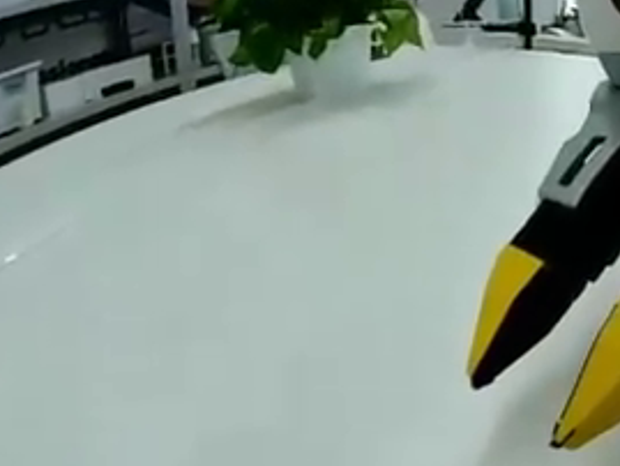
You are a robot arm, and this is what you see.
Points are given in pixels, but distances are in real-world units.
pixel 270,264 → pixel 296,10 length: 56.8 centimetres
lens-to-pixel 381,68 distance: 119.9 centimetres
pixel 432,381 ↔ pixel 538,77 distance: 99.6 centimetres
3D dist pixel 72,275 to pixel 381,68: 103.1 centimetres
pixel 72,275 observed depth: 33.9 centimetres
